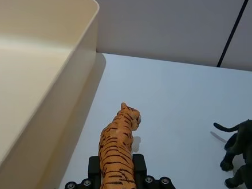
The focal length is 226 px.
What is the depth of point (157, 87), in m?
0.282
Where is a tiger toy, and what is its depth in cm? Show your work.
Pixel: (117, 160)
Edge pixels: (98, 155), (131, 156)
Span in pixels = sqrt((131 - 98)^2 + (156 - 155)^2) = 33 px
True span: about 2.4 cm
Distance from the camera = focal length * true span / span in pixels = 226 * 2.4 / 33 = 16.4 cm
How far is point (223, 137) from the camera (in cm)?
23.2
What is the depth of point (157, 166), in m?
0.203
